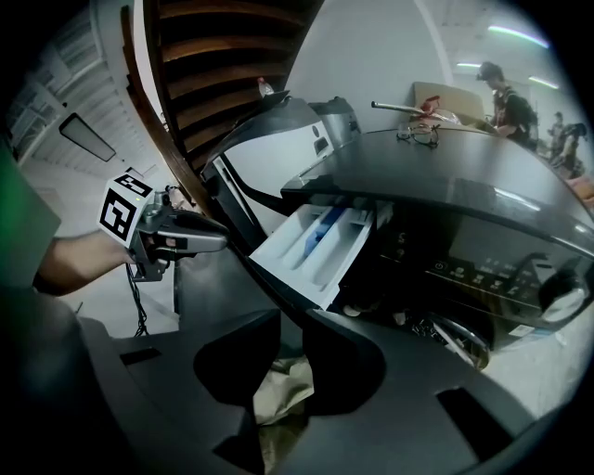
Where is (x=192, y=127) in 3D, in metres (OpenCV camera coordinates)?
(-0.916, -0.996, 0.871)

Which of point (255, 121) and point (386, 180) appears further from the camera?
point (255, 121)

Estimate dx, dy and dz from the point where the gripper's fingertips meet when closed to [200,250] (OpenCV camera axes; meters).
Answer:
(-0.132, -0.038, 0.073)

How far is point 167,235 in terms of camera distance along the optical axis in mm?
148

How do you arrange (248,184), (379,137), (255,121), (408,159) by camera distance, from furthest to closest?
(248,184) → (255,121) → (379,137) → (408,159)

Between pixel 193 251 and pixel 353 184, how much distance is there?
252mm

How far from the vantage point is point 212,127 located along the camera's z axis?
1.06m

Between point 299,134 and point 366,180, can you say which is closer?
point 366,180

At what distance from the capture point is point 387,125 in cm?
97.4

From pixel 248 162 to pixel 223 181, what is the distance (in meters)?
0.22

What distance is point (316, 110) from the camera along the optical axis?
2.554 feet

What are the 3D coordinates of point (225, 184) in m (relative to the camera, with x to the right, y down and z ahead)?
(-0.348, -0.272, 0.619)

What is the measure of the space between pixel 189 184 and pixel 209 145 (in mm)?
501

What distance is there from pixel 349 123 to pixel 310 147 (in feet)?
2.46

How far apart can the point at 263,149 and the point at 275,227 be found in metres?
0.36

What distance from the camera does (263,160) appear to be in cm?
46.8

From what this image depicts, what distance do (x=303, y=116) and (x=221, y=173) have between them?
44.8cm

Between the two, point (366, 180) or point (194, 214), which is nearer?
point (366, 180)

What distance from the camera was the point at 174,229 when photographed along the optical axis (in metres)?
0.16

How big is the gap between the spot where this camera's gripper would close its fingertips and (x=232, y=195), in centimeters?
69.4

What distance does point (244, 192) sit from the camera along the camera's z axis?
0.60m

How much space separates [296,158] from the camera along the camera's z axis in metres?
0.48

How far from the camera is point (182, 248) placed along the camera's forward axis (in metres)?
0.16

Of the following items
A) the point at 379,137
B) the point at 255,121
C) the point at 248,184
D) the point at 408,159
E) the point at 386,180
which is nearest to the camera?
the point at 386,180

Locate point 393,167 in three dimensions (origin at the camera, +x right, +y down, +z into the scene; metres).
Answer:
(0.154, -0.113, 0.179)

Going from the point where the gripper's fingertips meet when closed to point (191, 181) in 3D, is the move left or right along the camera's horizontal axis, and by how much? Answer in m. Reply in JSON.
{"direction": "left", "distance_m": 1.006}
